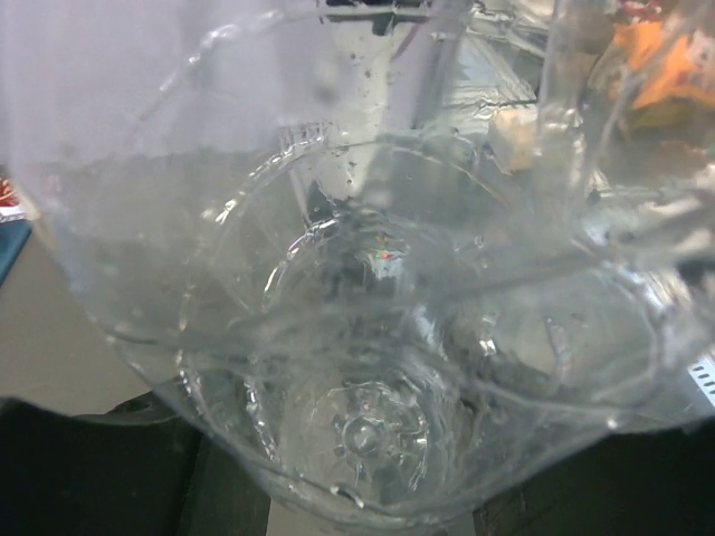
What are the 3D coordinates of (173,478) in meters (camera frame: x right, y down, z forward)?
(-0.013, 0.015, 0.031)

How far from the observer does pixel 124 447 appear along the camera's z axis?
32mm

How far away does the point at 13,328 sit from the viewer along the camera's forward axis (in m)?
0.51

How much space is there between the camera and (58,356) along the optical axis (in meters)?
0.50

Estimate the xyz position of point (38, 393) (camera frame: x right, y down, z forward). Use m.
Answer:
(-0.356, 0.137, 0.473)

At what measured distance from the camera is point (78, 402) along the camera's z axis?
0.47 m

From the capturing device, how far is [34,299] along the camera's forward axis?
0.54 meters

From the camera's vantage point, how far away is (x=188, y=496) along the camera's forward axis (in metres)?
0.03

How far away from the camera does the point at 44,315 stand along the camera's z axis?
529 mm

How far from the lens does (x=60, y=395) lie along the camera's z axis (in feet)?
1.56

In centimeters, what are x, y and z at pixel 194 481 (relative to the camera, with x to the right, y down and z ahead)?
(-1.2, 1.5, 3.0)

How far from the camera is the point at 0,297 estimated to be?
53.5cm
